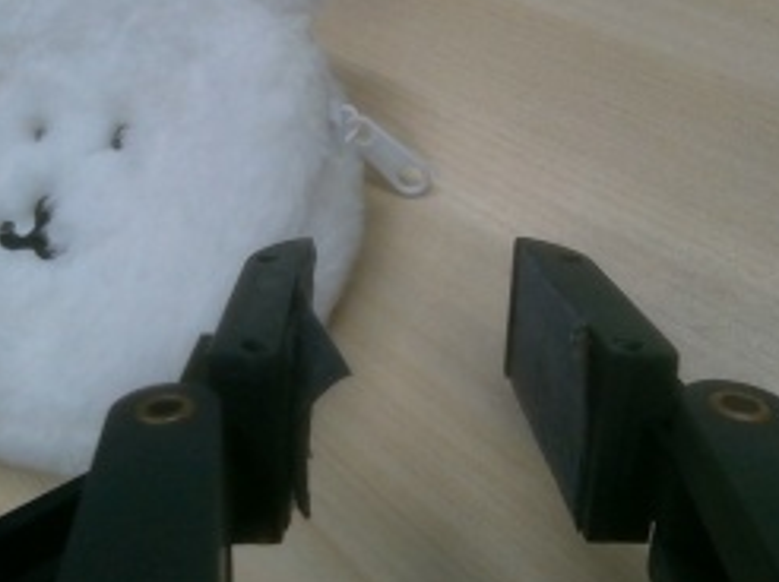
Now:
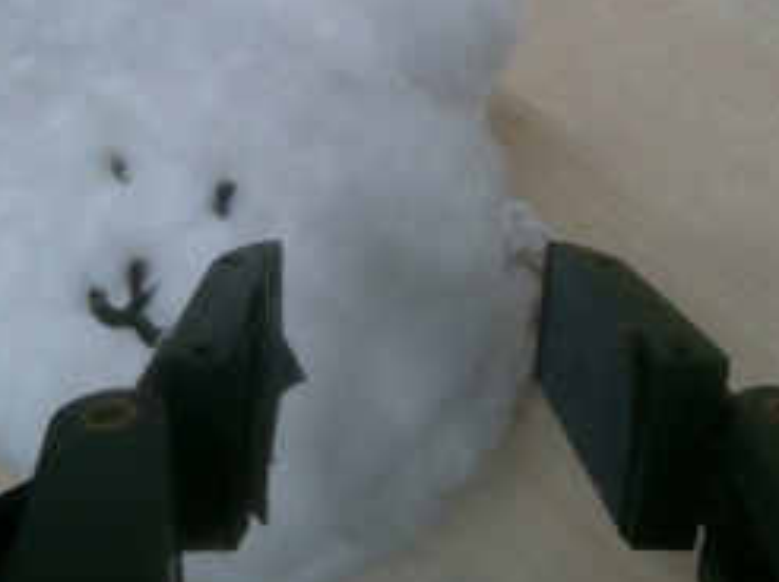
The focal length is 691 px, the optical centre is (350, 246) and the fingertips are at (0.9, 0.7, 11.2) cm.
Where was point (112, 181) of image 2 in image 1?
[32, 141]
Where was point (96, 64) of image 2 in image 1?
[33, 51]
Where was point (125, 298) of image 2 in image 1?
[29, 227]
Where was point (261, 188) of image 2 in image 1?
[150, 113]
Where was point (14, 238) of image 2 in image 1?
out of view
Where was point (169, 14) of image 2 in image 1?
out of view
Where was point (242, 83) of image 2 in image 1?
[137, 34]
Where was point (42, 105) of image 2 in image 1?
out of view
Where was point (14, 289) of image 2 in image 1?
out of view
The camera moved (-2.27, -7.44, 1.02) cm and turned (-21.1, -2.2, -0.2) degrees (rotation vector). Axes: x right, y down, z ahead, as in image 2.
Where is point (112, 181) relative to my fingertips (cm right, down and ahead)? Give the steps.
Same point in image 1: (32, 141)
Lens distortion: small
Without the rotation = (32, 141) rotated by (21.1, 2.2, 0.2) degrees = (24, -145)
Parallax in y = -145 - 181 = -326 px
Pixels from centre = -145 - 246 = -391 px
Depth = (focal length * move down - pixels from centre * move ahead) / parallax = (691 * (-7.44) - (-391) * 1.02) / (-326) = (-5141.04 - (-398.82)) / (-326) = -4742.22 / (-326) = 14.5 cm
Right of the camera = (x - centre x) * depth / focal length = (112 - 350) * 14.5 / 691 = -5.0 cm
Down from the camera = (y - centre y) * depth / focal length = (181 - 246) * 14.5 / 691 = -1.4 cm
From the fingertips = (right, down, depth) - fingertips = (-5.0, -1.4, 14.5) - (0.9, 0.7, 11.2) = (-5.9, -2.1, 3.3) cm
Would closing now pinch that exact spot? no
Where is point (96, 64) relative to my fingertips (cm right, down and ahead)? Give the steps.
Same point in image 1: (33, 51)
Lens distortion: small
Without the rotation = (33, 51) rotated by (21.1, 2.2, 0.2) degrees = (7, -266)
Parallax in y = -266 - 64 = -330 px
Pixels from centre = -266 - 246 = -512 px
Depth = (focal length * move down - pixels from centre * move ahead) / parallax = (691 * (-7.44) - (-512) * 1.02) / (-330) = (-5141.04 - (-522.24)) / (-330) = -4618.8 / (-330) = 14.0 cm
Right of the camera = (x - centre x) * depth / focal length = (96 - 350) * 14.0 / 691 = -5.1 cm
Down from the camera = (y - centre y) * depth / focal length = (64 - 246) * 14.0 / 691 = -3.7 cm
From the fingertips = (right, down, depth) - fingertips = (-5.1, -3.7, 14.0) - (0.9, 0.7, 11.2) = (-6.0, -4.4, 2.8) cm
Would closing now pinch that exact spot? no
